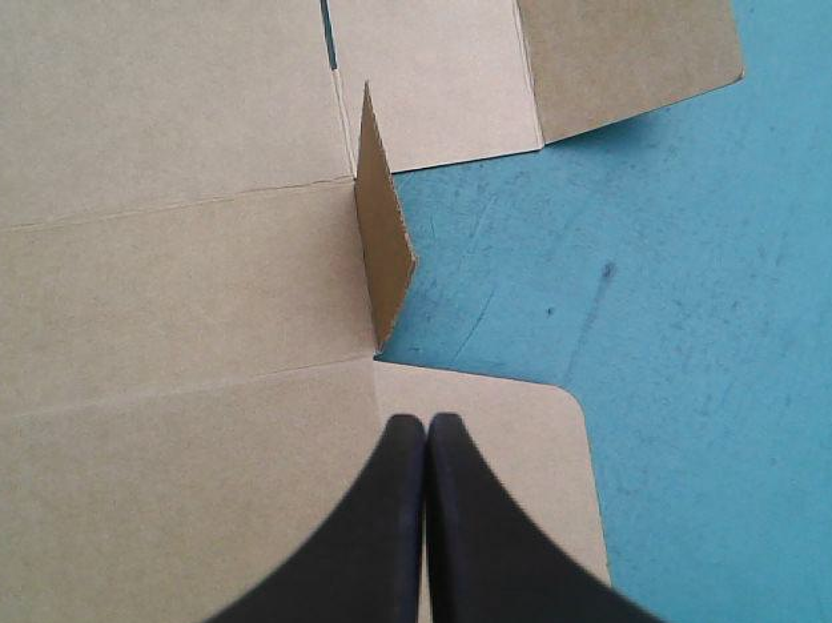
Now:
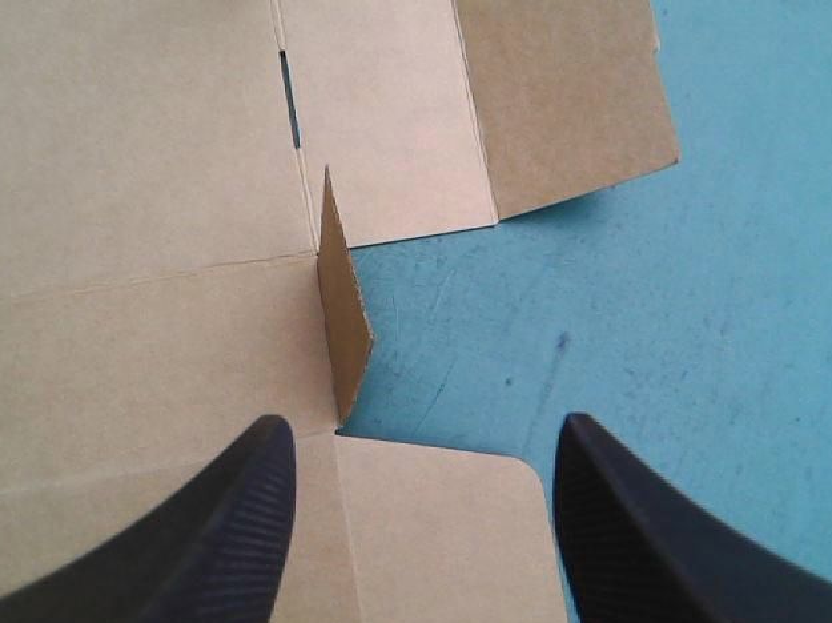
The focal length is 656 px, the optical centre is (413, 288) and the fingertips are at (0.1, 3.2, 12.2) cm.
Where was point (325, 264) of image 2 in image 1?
[364, 188]
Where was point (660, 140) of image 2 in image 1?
[724, 55]
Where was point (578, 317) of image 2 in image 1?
[625, 246]
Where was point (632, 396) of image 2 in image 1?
[679, 326]
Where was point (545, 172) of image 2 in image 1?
[596, 92]
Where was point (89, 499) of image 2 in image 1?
[132, 419]
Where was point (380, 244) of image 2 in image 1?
[419, 169]
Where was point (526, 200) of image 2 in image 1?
[575, 122]
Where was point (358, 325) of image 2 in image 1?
[400, 248]
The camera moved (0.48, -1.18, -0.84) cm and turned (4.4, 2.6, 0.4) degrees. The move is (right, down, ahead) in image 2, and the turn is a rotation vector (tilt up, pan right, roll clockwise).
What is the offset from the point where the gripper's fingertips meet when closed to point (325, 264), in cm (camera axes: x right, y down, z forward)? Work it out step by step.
In image 1: (364, 188)
Lens distortion: small
With the camera's turn undone = (364, 188) rotated by (-4.4, -2.6, -0.4) degrees = (334, 239)
Disparity in y = 239 - 264 = -25 px
Pixels from centre = 239 - 288 = -49 px
Depth = (focal length * move down - pixels from centre * move ahead) / disparity = (656 * (-1.18) - (-49) * (-0.84)) / (-25) = (-774.08 - 41.16) / (-25) = -815.24 / (-25) = 32.6 cm
Right of the camera = (x - centre x) * depth / focal length = (325 - 413) * 32.6 / 656 = -4.4 cm
Down from the camera = (y - centre y) * depth / focal length = (264 - 288) * 32.6 / 656 = -1.2 cm
Offset = (right, down, depth) - fingertips = (-4.4, -1.2, 32.6) - (0.1, 3.2, 12.2) = (-4.5, -4.4, 20.4) cm
Would the fingertips close on that exact spot? no
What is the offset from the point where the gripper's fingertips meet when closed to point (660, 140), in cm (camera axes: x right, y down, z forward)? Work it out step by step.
In image 1: (724, 55)
Lens distortion: small
With the camera's turn undone = (724, 55) rotated by (-4.4, -2.6, -0.4) degrees = (680, 112)
Disparity in y = 112 - 140 = -28 px
Pixels from centre = 112 - 288 = -176 px
Depth = (focal length * move down - pixels from centre * move ahead) / disparity = (656 * (-1.18) - (-176) * (-0.84)) / (-28) = (-774.08 - 147.84) / (-28) = -921.92 / (-28) = 32.9 cm
Right of the camera = (x - centre x) * depth / focal length = (660 - 413) * 32.9 / 656 = 12.4 cm
Down from the camera = (y - centre y) * depth / focal length = (140 - 288) * 32.9 / 656 = -7.4 cm
Offset = (right, down, depth) - fingertips = (12.4, -7.4, 32.9) - (0.1, 3.2, 12.2) = (12.3, -10.6, 20.7) cm
Would the fingertips close on that exact spot? no
